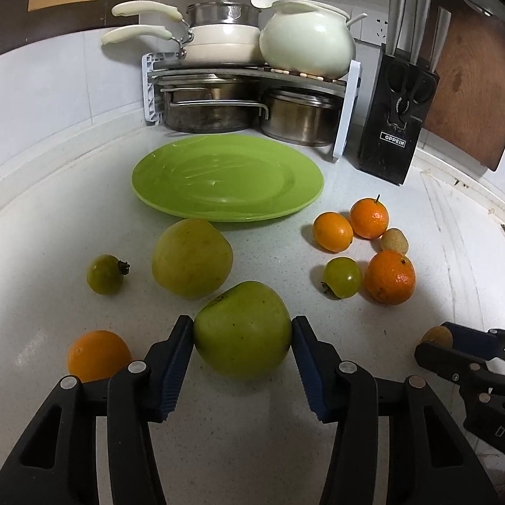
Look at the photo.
As the camera sees it, on which side, left or right, is the big orange seen at (388,277) free to be touched without a sideways swipe also catching the large green fruit seen at (243,328)?

right

In a horizontally flipped copy of this photo, which side would the large green fruit seen at (243,328) be on compared with the black knife block seen at (386,146), left or right?

right

If you cut the photo in half but wanted to keep the big orange seen at (388,277), which half would you throw away, right or left?

left

After exchanging the two side halves of this picture, would the left half contain the black knife block seen at (386,146)?

yes

Does the large green fruit seen at (243,328) fail to be farther from the camera than the big orange seen at (388,277)?

yes

If a background remover erased everything farther away than the nearer of the black knife block seen at (386,146) and the large green fruit seen at (243,328), would the black knife block seen at (386,146) survive?

no

